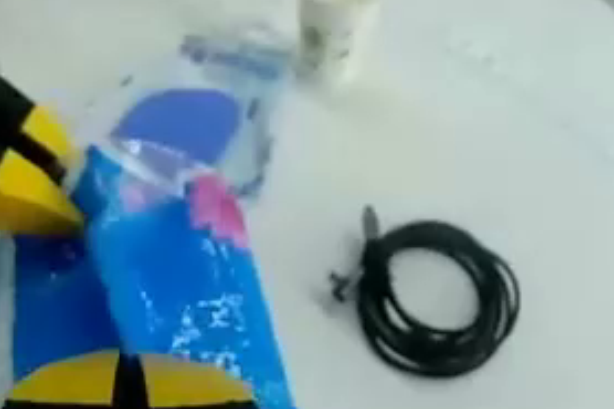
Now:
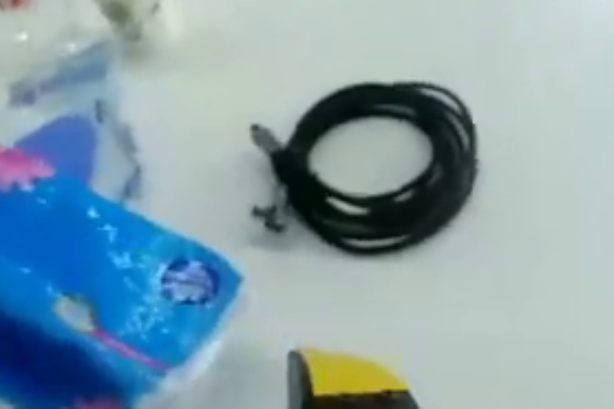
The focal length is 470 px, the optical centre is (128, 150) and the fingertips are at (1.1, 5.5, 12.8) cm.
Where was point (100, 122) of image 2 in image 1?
[249, 117]
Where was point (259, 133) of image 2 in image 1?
[369, 215]
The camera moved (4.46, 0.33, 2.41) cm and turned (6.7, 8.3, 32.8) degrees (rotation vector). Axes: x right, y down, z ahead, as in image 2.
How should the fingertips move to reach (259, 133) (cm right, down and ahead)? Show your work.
Same point in image 1: (369, 215)
Lens distortion: too large to triangulate
Depth ≈ 23.7 cm
Right of the camera ≈ 6.8 cm
Down from the camera ≈ -0.9 cm
Offset = (right, down, depth) − fingertips = (6.8, -0.9, 23.7) − (1.1, 5.5, 12.8) = (5.7, -6.4, 10.9) cm
Would the fingertips close on that exact spot? no
